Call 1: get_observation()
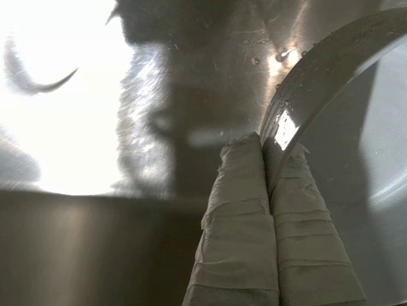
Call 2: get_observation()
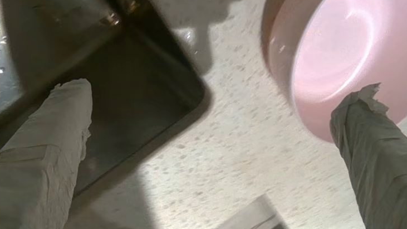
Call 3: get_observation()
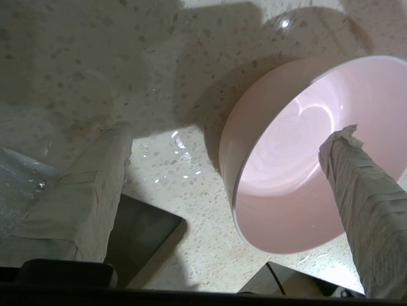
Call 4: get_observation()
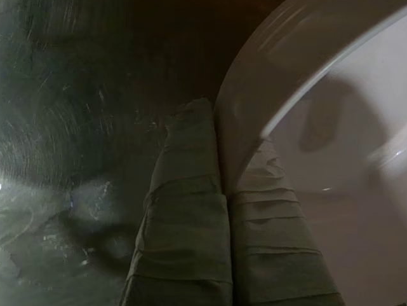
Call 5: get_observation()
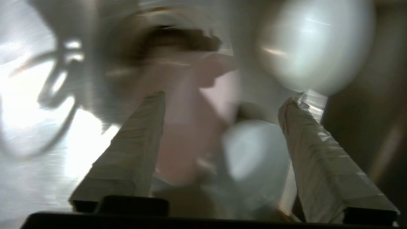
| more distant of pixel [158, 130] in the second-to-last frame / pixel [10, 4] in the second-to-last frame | pixel [158, 130] in the second-to-last frame |
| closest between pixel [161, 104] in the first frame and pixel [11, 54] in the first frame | pixel [11, 54] in the first frame |
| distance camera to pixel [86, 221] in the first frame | 29.6 cm |
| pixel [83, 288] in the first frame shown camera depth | 25.1 cm |
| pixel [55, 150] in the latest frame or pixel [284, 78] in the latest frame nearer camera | pixel [55, 150] in the latest frame |
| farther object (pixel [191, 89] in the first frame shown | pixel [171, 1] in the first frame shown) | pixel [191, 89] in the first frame shown |
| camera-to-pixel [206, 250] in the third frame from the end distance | 21.7 cm |
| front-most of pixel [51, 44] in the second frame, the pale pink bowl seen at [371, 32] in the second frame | the pale pink bowl seen at [371, 32] in the second frame |
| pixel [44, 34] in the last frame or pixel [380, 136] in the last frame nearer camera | pixel [44, 34] in the last frame |
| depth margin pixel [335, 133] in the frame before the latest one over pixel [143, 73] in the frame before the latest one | 3.3 cm |
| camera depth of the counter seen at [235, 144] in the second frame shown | 26.3 cm |
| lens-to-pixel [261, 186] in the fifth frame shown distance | 34.8 cm |
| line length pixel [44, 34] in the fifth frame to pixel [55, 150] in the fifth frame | 10.4 cm |
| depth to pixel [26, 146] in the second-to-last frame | 14.9 cm |
